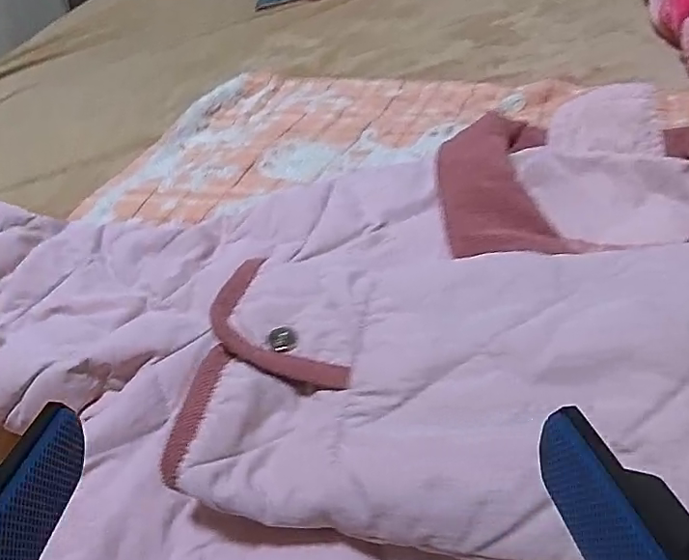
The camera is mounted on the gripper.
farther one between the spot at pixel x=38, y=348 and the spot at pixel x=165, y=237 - the spot at pixel x=165, y=237
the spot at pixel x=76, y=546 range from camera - 23.1 centimetres
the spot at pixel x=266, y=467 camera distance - 22.9 centimetres
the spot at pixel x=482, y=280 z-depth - 28.9 centimetres
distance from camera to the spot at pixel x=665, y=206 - 35.8 centimetres
